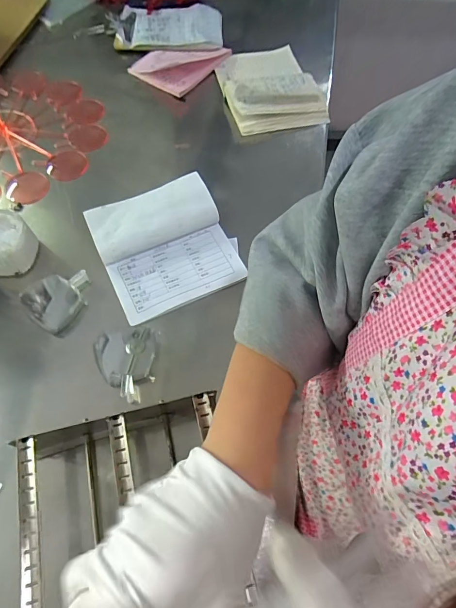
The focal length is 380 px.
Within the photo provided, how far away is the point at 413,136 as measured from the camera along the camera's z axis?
220 mm

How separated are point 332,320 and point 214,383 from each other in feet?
0.72

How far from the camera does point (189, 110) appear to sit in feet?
2.44

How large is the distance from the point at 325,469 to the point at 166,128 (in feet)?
2.17

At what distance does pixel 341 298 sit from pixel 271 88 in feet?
1.87

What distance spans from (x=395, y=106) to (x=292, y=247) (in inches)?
4.85

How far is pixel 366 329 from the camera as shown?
275mm

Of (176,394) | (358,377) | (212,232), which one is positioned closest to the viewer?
(358,377)

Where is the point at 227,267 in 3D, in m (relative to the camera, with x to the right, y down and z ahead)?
(0.000, -0.051, 0.529)

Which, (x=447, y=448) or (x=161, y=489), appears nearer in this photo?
(x=447, y=448)

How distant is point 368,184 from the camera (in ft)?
0.76

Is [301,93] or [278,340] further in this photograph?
[301,93]

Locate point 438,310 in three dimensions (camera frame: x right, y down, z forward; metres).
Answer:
(0.119, 0.003, 0.212)

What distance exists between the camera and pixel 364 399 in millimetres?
264

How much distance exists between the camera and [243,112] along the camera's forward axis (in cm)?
66.5

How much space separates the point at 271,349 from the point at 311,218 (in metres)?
0.10

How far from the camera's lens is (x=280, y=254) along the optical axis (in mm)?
336

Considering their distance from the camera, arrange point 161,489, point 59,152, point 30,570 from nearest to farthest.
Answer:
point 161,489 < point 30,570 < point 59,152

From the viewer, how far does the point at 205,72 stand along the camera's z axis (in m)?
0.76

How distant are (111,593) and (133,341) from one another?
1.255 ft

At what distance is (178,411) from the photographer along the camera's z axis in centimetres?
44.2

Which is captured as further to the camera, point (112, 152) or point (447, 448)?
point (112, 152)

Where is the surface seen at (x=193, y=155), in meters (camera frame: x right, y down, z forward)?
(-0.080, -0.348, 0.885)
